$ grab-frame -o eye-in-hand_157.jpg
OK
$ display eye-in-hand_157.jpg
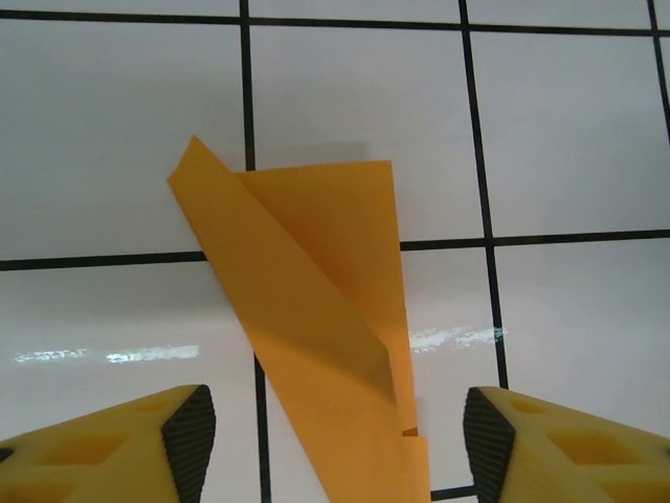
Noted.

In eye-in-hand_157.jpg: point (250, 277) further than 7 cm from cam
yes
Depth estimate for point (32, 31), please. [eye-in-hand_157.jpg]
16.3 cm
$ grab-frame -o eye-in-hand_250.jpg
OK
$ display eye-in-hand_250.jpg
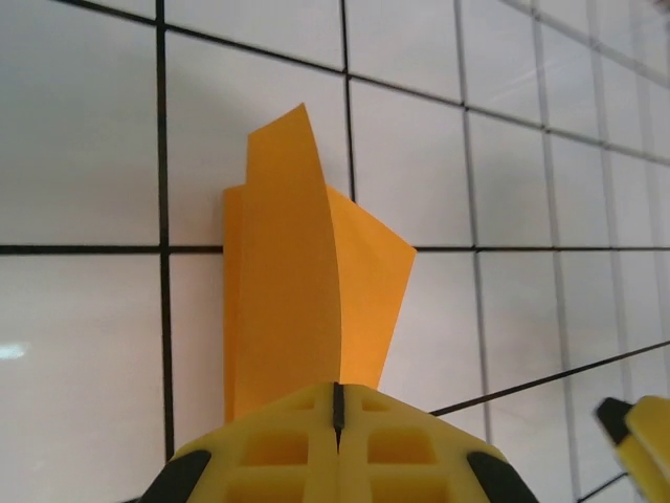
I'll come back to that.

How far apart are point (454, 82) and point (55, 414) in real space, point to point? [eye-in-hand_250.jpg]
29.1 cm
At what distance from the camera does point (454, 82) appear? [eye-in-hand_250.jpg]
28.6 cm
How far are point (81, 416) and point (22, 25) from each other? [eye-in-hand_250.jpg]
14.9 cm
